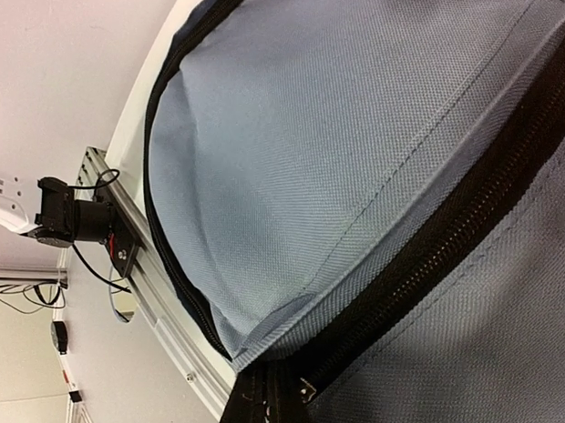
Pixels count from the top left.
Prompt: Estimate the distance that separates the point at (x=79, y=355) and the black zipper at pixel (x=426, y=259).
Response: 725 mm.

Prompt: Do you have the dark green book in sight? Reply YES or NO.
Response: NO.

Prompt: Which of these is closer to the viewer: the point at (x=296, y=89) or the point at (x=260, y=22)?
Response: The point at (x=296, y=89).

